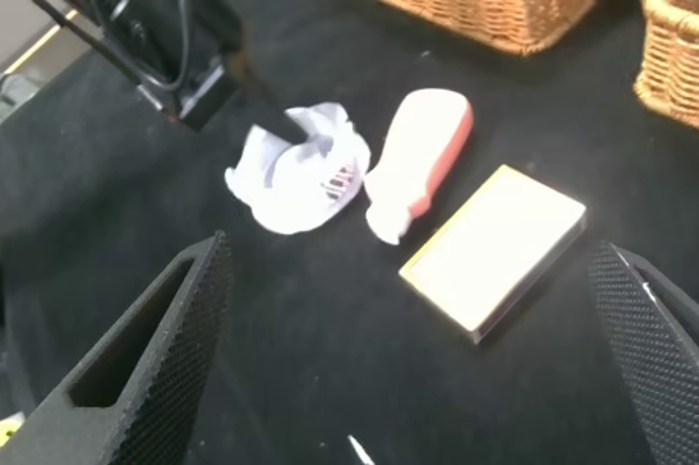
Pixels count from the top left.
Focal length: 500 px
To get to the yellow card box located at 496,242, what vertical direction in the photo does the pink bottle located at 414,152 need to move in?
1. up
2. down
2.
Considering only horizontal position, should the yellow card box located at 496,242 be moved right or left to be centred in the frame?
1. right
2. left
2.
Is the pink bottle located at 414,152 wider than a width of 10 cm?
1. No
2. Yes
1.
